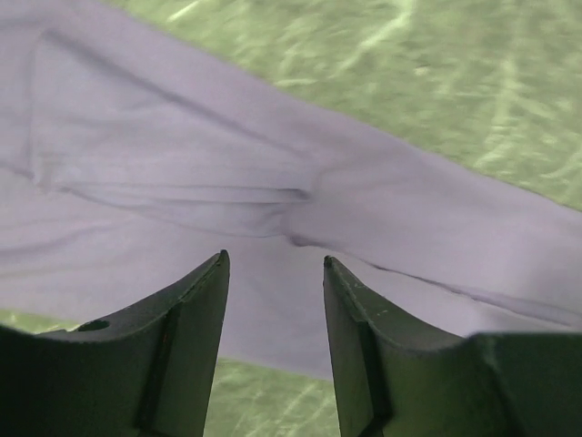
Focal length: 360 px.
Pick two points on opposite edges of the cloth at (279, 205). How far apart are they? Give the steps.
Actual span ≈ 22.1 cm
Edge pixels: (245, 359), (303, 102)
Span in the image = sqrt((303 - 245)^2 + (359 - 102)^2) = 263 px
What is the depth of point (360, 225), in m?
0.305
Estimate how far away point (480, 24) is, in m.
0.295
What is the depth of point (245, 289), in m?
0.297
